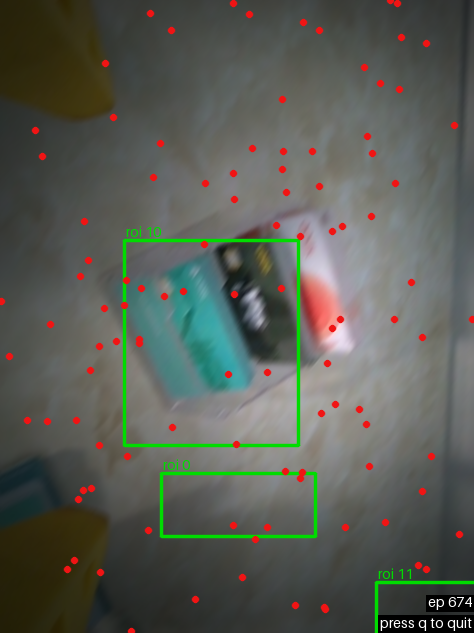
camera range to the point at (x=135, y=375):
25.4 cm
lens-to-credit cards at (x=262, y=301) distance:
23.7 cm
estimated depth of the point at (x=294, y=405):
34.8 cm
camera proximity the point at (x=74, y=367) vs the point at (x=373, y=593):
the point at (x=74, y=367)
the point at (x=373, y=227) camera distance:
37.1 cm
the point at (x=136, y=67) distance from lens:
22.0 cm
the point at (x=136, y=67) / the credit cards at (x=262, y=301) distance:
15.3 cm
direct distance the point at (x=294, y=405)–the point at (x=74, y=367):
19.4 cm
